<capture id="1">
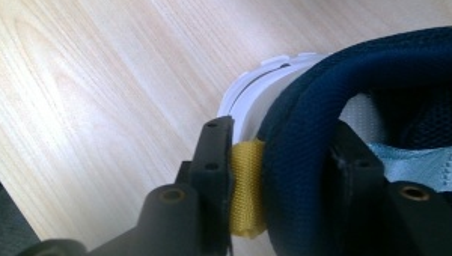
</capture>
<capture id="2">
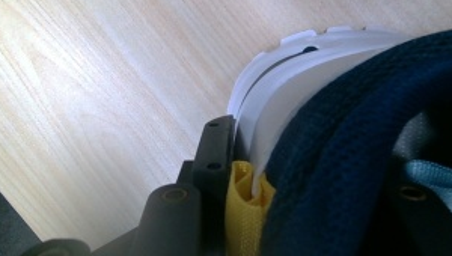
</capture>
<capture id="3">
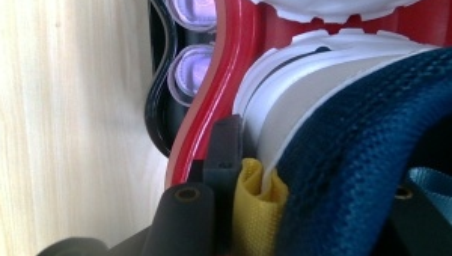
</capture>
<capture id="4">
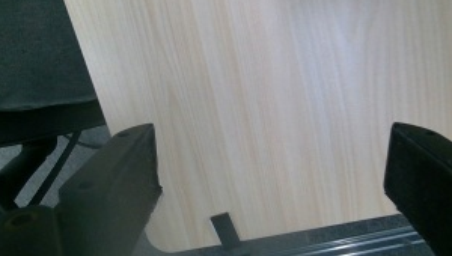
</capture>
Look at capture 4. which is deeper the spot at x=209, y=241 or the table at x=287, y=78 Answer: The spot at x=209, y=241.
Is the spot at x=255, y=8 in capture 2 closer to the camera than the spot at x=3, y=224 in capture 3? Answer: Yep.
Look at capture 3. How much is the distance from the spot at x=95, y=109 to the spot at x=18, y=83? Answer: 8.9 cm.
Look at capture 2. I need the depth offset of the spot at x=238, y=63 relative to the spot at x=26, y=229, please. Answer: -16.0 cm.
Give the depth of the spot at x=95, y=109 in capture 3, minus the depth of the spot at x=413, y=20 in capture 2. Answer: 30.8 cm.
